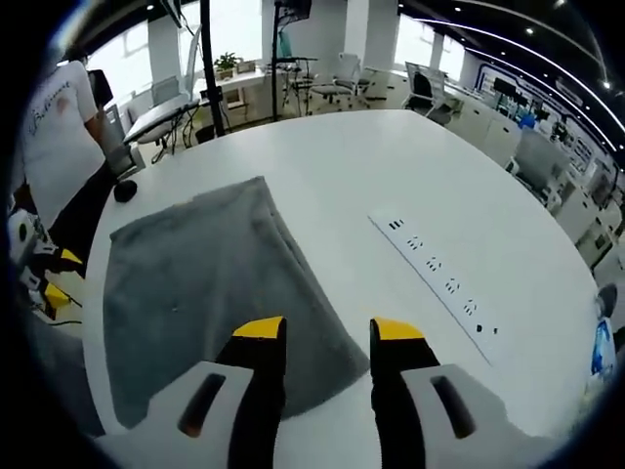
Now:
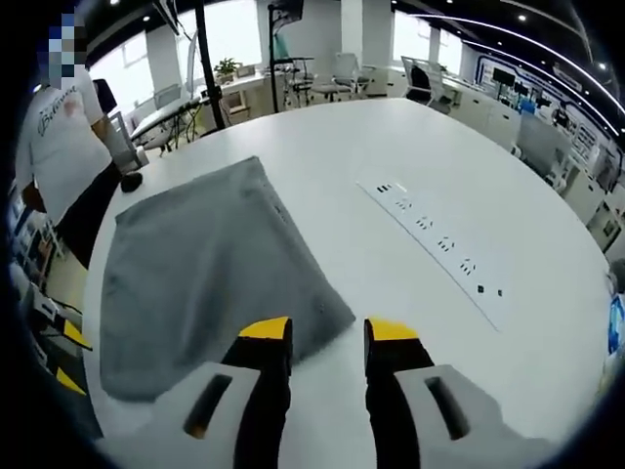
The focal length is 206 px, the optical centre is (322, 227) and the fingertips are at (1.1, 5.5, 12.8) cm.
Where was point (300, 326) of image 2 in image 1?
[309, 366]
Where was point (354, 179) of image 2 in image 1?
[360, 206]
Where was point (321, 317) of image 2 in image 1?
[333, 358]
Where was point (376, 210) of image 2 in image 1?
[387, 249]
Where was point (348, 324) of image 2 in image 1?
[360, 373]
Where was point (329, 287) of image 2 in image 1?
[342, 332]
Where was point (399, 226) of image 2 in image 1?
[410, 267]
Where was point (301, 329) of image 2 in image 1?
[310, 370]
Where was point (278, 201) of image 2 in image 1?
[288, 234]
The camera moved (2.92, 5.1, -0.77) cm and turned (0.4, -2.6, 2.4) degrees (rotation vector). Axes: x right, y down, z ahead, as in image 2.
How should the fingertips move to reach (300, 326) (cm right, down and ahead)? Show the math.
Same point in image 1: (309, 366)
Lens distortion: too large to triangulate
Estimated depth ~ 17.6 cm
Right of the camera ~ -2.1 cm
Down from the camera ~ 9.2 cm
Offset = (right, down, depth) - fingertips = (-2.1, 9.2, 17.6) - (1.1, 5.5, 12.8) = (-3.2, 3.7, 4.8) cm
Between the fingers? no
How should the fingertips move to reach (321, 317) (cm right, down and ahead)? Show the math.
Same point in image 1: (333, 358)
Lens distortion: too large to triangulate
Estimated depth ~ 18.2 cm
Right of the camera ~ -0.1 cm
Down from the camera ~ 8.4 cm
Offset = (right, down, depth) - fingertips = (-0.1, 8.4, 18.2) - (1.1, 5.5, 12.8) = (-1.2, 2.9, 5.4) cm
Between the fingers? no
